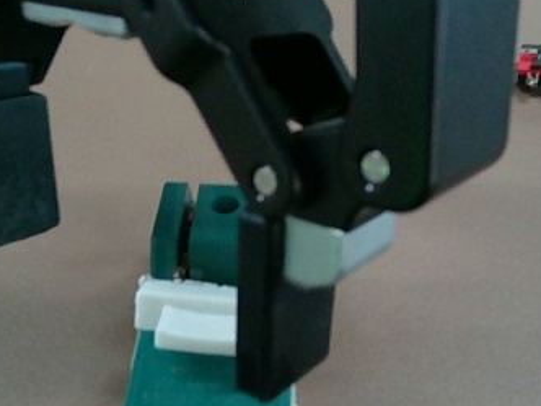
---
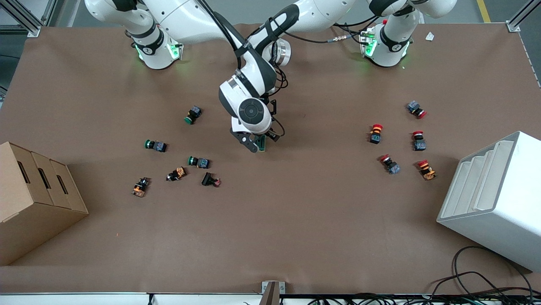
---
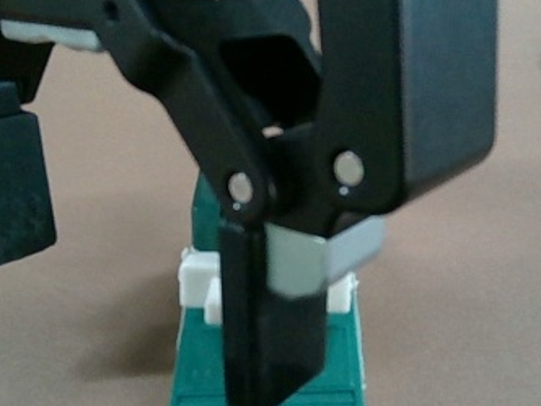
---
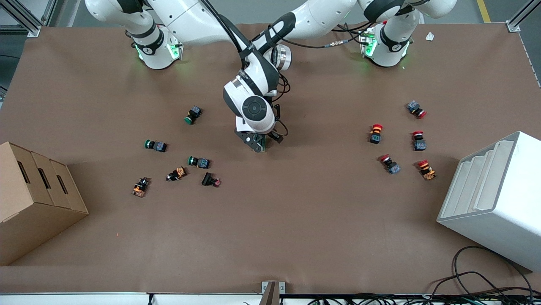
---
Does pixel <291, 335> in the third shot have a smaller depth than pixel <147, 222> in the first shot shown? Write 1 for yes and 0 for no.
1
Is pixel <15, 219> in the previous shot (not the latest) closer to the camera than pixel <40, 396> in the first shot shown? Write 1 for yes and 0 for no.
1
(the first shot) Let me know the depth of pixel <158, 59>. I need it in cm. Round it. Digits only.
11
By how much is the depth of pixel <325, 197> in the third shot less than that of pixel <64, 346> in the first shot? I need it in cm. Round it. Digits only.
12
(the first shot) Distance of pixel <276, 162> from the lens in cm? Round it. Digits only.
11
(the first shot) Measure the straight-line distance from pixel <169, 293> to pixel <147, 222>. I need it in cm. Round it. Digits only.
10
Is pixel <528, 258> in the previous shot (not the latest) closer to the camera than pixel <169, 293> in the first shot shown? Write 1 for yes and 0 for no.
0
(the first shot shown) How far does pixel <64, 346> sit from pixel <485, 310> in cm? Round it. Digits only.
15
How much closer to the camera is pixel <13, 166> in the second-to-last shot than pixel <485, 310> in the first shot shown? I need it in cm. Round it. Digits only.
6
